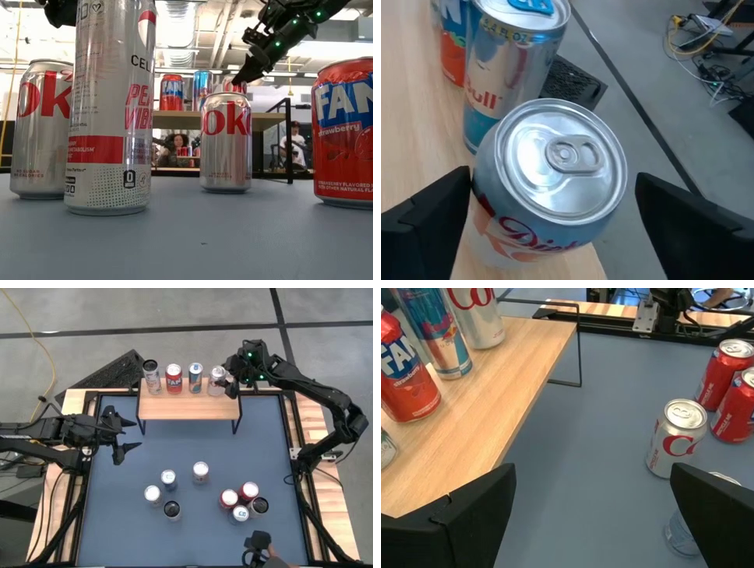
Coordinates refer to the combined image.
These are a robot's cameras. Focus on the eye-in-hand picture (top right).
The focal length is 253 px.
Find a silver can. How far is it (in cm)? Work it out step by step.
Location: (546, 187)
Edge pixels: (473, 175), (621, 197)
Size in pixels = sqrt((621 - 473)^2 + (197 - 175)^2) = 150 px
Real size: about 5.5 cm
Distance = focal length * real size / size in pixels = 253 * 5.5 / 150 = 9.3 cm
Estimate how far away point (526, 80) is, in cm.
14.2
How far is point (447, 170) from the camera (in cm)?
20.2
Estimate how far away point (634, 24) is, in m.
2.46
